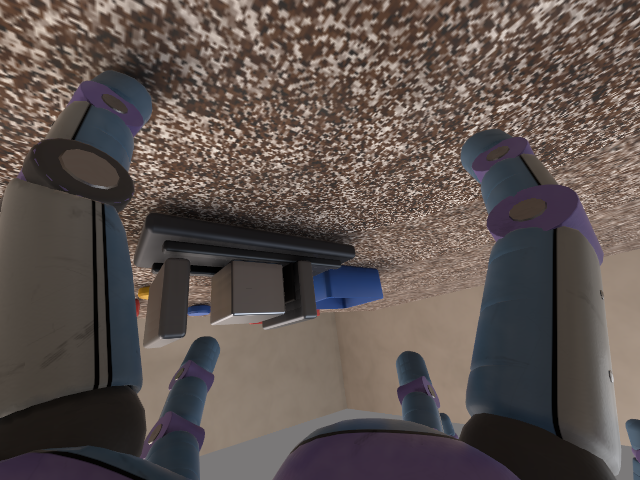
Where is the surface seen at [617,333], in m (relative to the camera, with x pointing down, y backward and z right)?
(0.617, -1.777, 1.962)

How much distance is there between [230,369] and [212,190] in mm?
3169

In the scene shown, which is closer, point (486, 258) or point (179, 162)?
point (179, 162)

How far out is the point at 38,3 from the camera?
9.3 cm

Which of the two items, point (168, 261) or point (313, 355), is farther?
point (313, 355)

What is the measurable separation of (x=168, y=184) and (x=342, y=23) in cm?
15.3

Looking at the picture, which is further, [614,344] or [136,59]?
[614,344]

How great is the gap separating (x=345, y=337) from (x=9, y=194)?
156.59 inches

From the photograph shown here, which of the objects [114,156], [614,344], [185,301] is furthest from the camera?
[614,344]

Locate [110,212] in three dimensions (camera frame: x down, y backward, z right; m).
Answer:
(-0.007, -0.067, -0.052)

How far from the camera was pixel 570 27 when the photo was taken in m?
0.12

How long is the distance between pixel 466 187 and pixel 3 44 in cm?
29.9

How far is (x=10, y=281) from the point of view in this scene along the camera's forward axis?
4.9cm

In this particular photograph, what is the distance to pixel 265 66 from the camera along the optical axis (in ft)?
0.40

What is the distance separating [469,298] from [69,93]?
292.0 cm

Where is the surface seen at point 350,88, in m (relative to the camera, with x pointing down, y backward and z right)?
(-0.078, -0.139, 0.016)

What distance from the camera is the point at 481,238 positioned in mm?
404

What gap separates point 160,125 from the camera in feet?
0.48

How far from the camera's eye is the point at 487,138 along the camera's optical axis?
118 millimetres

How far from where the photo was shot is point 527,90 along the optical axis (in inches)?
6.06

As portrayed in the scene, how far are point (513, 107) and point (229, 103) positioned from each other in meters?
0.17

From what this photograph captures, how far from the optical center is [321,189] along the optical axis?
0.23 meters

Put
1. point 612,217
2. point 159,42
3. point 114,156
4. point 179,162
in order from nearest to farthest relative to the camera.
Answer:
point 114,156, point 159,42, point 179,162, point 612,217
